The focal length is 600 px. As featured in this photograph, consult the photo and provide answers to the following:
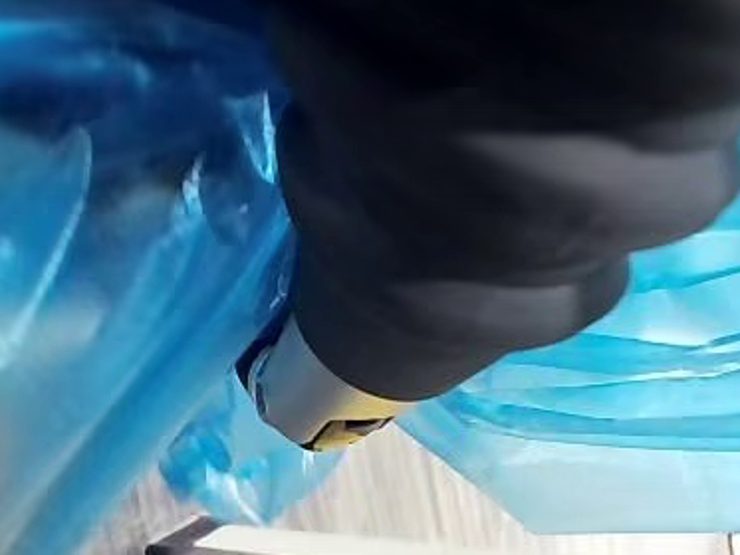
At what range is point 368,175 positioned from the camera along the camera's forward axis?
0.074m

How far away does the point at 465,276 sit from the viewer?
0.081 metres

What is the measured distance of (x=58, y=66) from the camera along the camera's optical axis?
0.106 meters

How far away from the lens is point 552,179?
64mm

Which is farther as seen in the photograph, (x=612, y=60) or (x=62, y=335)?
(x=62, y=335)

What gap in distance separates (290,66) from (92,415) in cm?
8.9

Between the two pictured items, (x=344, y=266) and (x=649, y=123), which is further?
(x=344, y=266)

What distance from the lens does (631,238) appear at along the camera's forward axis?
0.071 meters

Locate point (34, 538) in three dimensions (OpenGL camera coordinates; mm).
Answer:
(-78, -61, -129)

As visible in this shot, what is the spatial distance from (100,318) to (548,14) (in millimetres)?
96

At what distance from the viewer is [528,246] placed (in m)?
0.072

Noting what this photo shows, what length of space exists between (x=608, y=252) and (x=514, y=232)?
0.039ft

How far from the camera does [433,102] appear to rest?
0.064 metres

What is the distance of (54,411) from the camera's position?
11.7 centimetres

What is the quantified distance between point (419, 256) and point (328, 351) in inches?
1.36

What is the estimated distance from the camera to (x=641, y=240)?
0.072 m

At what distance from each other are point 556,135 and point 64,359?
10.0 cm

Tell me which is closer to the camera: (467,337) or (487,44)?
(487,44)

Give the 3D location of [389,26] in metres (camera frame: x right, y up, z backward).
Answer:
(0.002, 0.024, -0.060)

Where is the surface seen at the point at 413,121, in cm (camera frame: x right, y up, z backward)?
(0.4, 1.6, -6.6)
